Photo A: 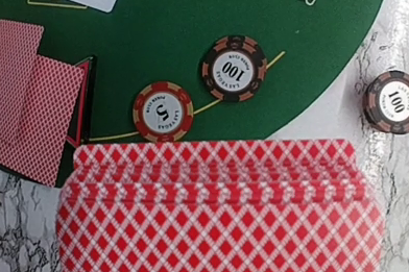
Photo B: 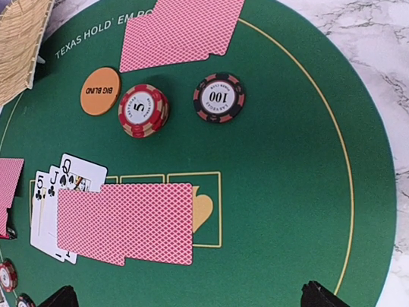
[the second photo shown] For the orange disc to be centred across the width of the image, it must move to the right.
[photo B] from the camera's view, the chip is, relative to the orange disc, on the right.
